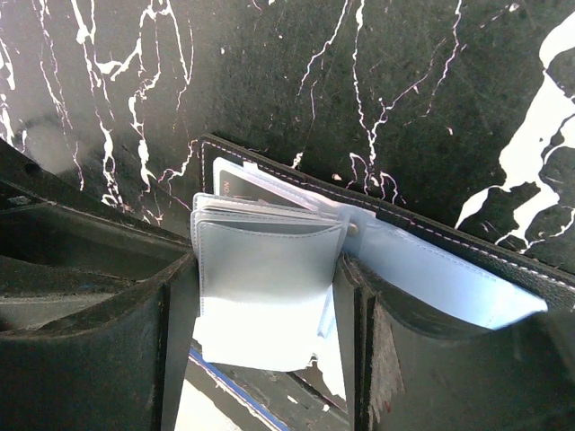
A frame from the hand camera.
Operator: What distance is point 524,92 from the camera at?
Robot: Approximately 9.4 centimetres
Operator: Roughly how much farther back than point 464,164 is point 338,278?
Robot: Approximately 2.1 centimetres
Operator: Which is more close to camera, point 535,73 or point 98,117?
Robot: Point 535,73
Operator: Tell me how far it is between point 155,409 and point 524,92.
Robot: Approximately 12.5 centimetres
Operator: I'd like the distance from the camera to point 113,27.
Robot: Approximately 16.7 centimetres
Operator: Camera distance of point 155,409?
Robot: Approximately 8.5 centimetres
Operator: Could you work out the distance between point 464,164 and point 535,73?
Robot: Approximately 3.0 centimetres
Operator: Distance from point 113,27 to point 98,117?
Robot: Approximately 6.0 centimetres
